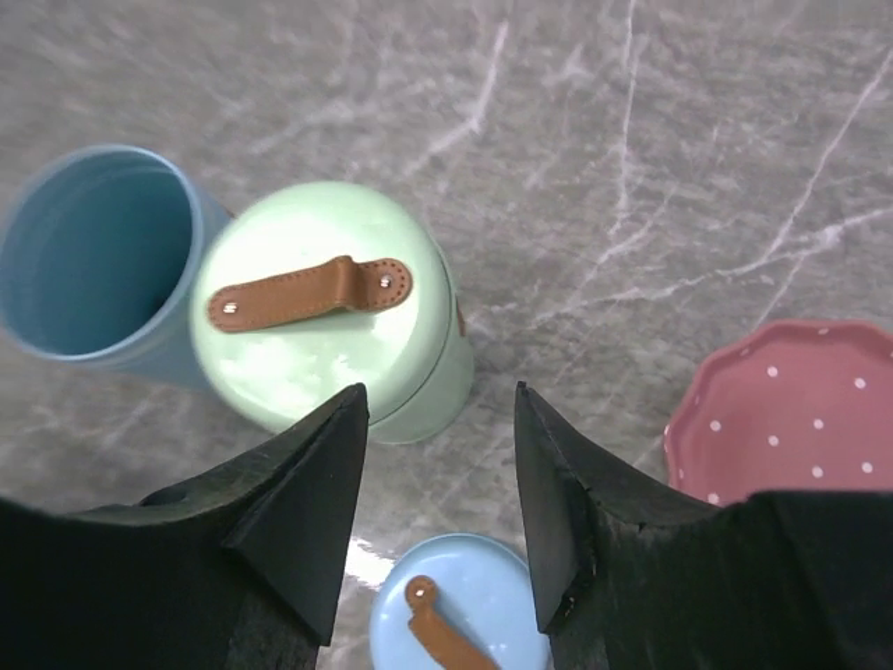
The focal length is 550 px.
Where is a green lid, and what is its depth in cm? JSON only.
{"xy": [276, 373], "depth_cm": 21.3}
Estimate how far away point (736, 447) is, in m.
0.339
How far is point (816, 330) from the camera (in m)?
0.338
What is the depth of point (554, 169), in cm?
40.4
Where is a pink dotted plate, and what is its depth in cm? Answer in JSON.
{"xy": [789, 408], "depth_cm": 34.0}
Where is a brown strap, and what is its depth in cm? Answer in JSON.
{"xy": [336, 285], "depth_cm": 20.2}
